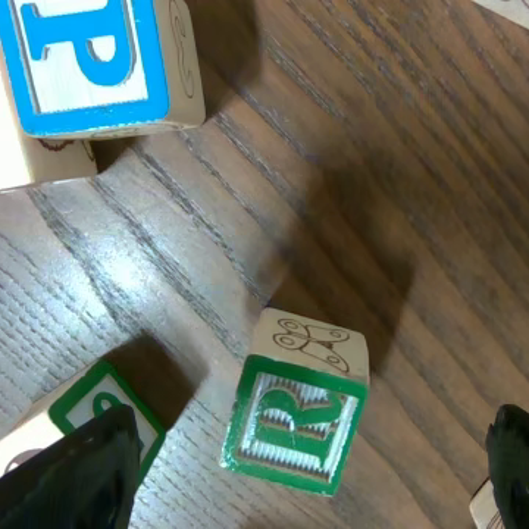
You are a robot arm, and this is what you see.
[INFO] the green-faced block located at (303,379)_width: 1.1 in
